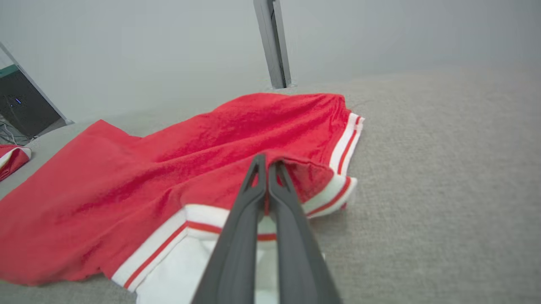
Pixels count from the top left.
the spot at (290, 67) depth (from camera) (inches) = 25
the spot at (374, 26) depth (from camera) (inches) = 21
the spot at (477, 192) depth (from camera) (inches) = 6
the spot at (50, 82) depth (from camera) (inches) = 32
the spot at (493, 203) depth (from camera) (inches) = 5
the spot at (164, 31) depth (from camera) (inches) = 24
